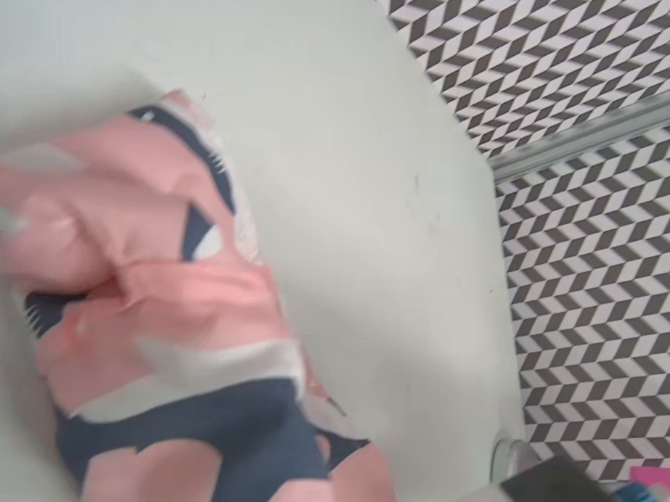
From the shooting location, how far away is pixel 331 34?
43.8 cm

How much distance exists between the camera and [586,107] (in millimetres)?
784

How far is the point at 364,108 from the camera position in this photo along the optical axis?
18.54 inches

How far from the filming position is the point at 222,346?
0.453ft

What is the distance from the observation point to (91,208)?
0.129m

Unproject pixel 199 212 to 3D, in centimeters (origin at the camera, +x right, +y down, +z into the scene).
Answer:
(-4.4, -1.1, 15.5)

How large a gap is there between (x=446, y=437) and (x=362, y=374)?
0.161 meters

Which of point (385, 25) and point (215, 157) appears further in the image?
point (385, 25)

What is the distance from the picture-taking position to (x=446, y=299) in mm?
567

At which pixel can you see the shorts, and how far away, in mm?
(201, 455), 132 mm

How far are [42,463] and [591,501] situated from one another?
0.173m

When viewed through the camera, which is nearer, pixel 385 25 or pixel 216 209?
pixel 216 209

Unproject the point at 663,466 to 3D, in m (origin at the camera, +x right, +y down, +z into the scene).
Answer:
(0.407, 0.261, 0.686)

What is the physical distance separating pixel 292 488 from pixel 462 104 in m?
0.671

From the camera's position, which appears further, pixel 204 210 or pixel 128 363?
pixel 204 210

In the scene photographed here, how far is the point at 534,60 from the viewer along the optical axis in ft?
2.245

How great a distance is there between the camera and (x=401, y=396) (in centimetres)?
40.1

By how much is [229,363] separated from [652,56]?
2.459ft
